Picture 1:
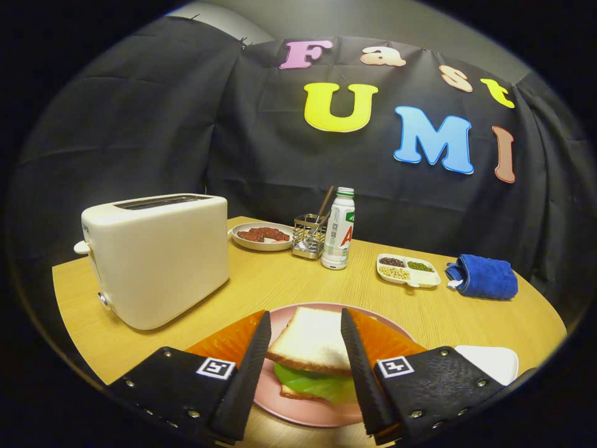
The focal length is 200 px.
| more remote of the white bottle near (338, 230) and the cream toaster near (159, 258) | the white bottle |
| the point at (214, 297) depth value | 12 in |
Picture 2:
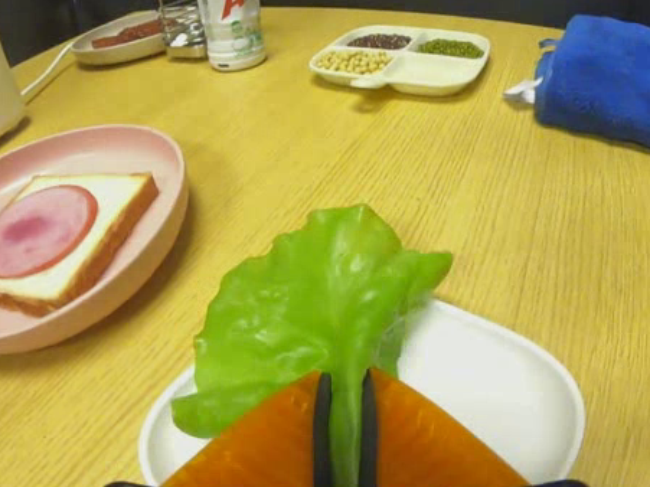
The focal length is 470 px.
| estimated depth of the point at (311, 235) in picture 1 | 19 in |
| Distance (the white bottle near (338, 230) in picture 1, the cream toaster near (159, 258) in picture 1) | 13 in |
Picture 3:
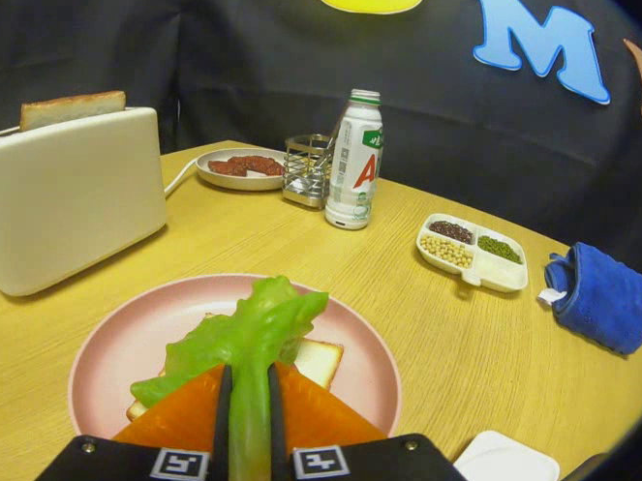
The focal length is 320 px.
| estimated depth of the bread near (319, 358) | 7 in |
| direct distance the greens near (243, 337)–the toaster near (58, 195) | 8 in |
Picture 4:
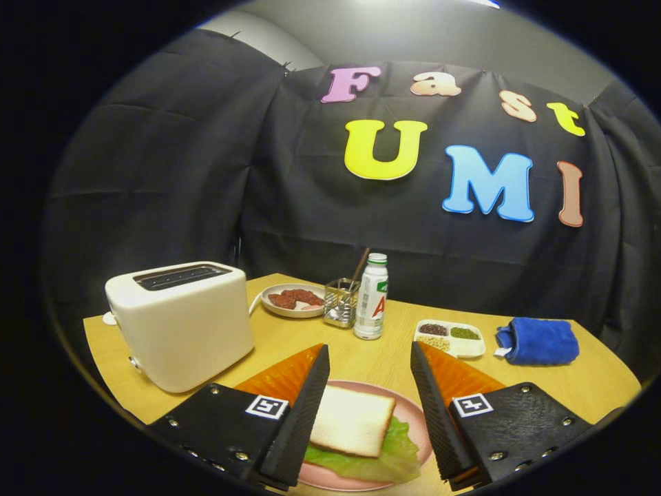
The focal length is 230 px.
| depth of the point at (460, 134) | 25 in |
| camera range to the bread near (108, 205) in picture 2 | 10 in |
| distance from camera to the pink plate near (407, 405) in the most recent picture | 8 in |
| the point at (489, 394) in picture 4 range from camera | 2 in |
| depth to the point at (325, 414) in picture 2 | 5 in |
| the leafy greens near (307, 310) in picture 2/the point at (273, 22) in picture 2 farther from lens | the point at (273, 22) in picture 2 |
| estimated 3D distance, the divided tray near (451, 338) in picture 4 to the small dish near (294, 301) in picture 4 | 16 in |
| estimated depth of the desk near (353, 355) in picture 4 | 14 in |
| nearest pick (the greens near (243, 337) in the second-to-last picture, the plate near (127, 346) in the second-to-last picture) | the greens |
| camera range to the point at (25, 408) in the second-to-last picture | 4 in |
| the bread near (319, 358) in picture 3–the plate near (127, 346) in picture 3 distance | 5 in |
